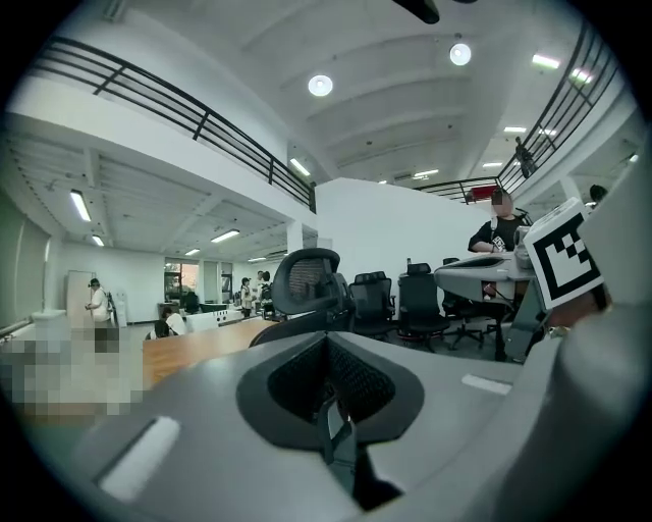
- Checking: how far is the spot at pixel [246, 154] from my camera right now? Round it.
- roughly 2.04 m
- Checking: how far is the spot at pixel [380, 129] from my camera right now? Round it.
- roughly 4.24 m
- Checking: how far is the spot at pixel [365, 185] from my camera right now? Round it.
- roughly 3.22 m
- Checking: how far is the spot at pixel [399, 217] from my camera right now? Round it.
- roughly 2.83 m
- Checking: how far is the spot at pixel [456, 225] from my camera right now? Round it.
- roughly 2.35 m
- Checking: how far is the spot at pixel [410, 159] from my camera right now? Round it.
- roughly 5.43 m
